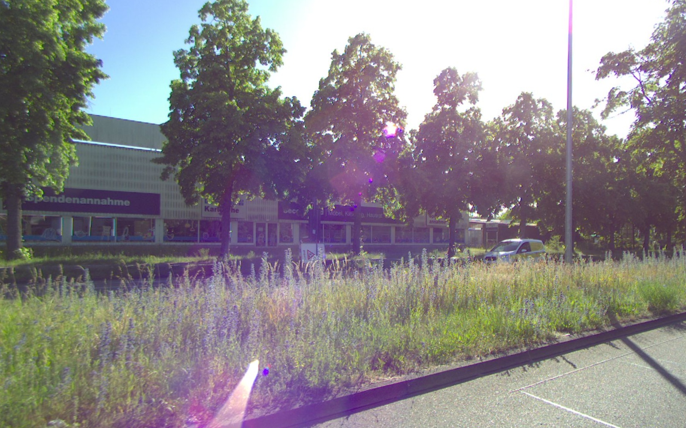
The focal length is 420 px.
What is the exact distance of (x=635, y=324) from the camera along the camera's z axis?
6858mm

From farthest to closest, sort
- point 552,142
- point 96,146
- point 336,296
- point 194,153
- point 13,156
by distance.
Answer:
point 552,142, point 96,146, point 194,153, point 13,156, point 336,296

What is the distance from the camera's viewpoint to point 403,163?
27444 mm

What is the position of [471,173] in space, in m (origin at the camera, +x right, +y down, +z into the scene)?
(9.54, -2.88, 31.70)

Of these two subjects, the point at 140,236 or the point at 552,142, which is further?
the point at 552,142

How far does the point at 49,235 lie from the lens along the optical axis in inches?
1058

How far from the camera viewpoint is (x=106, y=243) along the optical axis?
2672 cm

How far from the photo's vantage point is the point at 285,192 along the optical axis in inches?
1178

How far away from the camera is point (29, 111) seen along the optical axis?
20.4m

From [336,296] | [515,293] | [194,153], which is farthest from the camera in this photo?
[194,153]

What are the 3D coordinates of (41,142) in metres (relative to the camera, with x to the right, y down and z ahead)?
(-15.45, -3.51, 21.58)

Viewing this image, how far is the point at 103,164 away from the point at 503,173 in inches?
1169

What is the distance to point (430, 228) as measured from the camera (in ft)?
156

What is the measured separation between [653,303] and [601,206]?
173ft

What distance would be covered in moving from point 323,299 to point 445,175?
28993 mm

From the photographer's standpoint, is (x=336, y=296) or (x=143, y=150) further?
(x=143, y=150)

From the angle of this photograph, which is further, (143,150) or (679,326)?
(143,150)

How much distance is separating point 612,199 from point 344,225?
111 ft

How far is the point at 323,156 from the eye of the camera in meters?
28.1

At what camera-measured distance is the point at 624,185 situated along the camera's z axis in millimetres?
52549

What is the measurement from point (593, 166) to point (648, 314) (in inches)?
1729

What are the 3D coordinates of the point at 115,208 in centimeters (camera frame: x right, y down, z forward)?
(-1572, -37, 2902)

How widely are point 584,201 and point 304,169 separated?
35.0m
